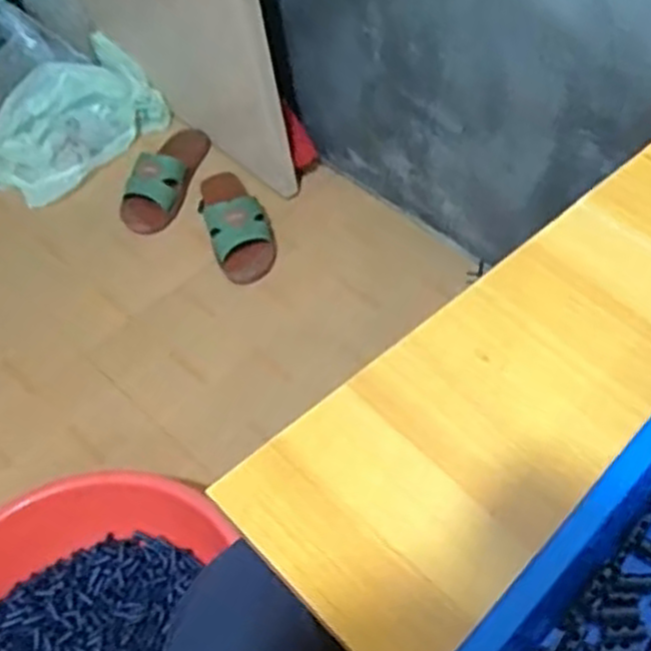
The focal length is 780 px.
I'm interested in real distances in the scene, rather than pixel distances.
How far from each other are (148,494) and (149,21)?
0.847 metres

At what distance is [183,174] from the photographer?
1267 mm

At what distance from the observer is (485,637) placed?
27.8cm

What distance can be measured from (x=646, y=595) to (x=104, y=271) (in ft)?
3.252

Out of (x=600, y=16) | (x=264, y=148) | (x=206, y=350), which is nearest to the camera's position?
(x=600, y=16)

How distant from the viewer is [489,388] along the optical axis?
42.5 centimetres

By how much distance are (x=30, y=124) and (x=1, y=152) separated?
0.069 metres

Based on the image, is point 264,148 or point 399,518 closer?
point 399,518

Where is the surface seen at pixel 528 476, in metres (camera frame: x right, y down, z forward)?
(0.104, 0.077, 0.387)

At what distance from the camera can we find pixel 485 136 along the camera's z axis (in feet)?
3.237

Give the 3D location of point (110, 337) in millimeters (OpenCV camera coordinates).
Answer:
(-293, 19, 1114)

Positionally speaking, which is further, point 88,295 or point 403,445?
point 88,295

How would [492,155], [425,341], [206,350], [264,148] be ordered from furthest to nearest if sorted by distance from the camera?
1. [264,148]
2. [206,350]
3. [492,155]
4. [425,341]

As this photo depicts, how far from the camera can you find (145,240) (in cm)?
123.5

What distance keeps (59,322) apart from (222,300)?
0.725ft

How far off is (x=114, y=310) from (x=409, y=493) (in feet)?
2.711

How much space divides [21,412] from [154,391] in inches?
6.57

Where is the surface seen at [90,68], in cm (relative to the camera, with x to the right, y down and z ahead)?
(-37.5, -41.0, 136.7)

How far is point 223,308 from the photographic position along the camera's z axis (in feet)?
3.804

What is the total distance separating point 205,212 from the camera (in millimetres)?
1203

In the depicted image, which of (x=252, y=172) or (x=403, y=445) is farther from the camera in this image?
(x=252, y=172)

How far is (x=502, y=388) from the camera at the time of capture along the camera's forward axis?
0.424 metres

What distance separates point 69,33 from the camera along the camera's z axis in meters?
1.446
